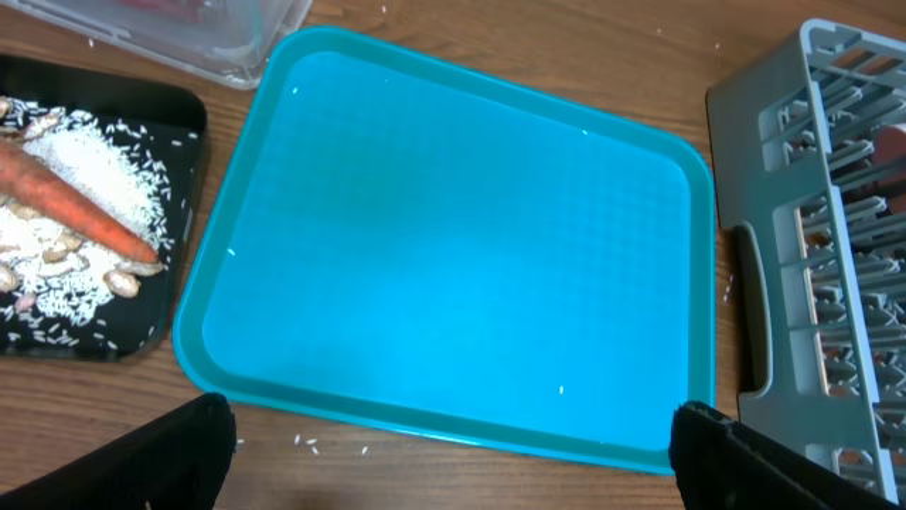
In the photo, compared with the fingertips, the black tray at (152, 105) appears higher.
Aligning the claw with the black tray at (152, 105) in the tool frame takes 215 millimeters left and 26 millimeters up.
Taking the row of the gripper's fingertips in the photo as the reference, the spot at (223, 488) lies below it.
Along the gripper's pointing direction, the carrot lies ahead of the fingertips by 205 millimeters.
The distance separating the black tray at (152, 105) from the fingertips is 345 millimeters.
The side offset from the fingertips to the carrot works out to 264 millimeters left.
